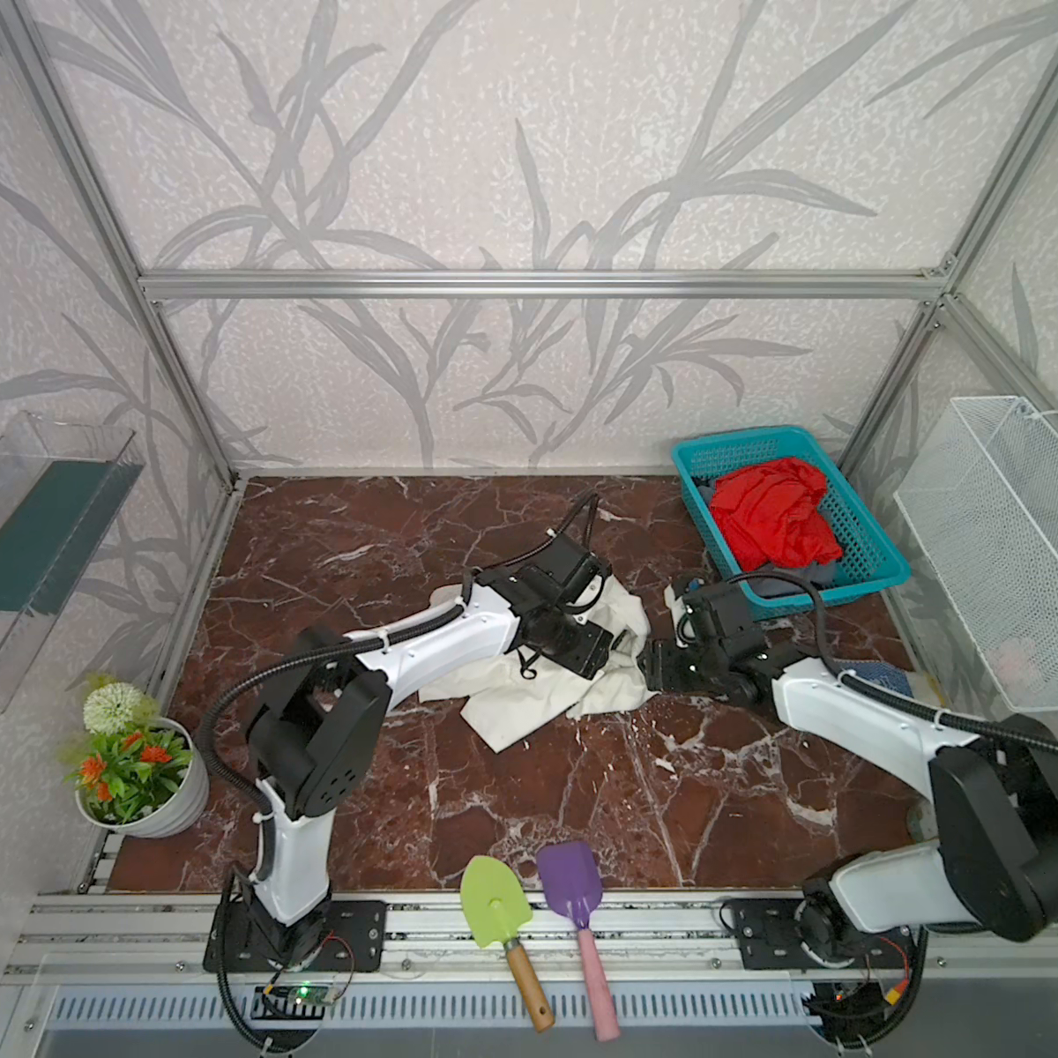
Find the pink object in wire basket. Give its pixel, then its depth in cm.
(1009, 659), 75.7 cm
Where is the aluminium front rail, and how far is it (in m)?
(52, 937), 0.763 m
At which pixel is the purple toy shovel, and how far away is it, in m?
(570, 872), 0.790 m
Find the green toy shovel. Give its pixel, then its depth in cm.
(495, 911), 76.3 cm
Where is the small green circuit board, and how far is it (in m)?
(292, 1002), 0.723 m
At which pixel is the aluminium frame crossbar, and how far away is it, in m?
(882, 285), 0.974 m
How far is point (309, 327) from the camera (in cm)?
104.6
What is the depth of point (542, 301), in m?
1.023
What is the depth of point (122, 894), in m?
0.796
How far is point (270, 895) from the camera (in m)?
0.619
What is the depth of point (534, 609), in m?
0.654
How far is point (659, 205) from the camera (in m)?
0.914
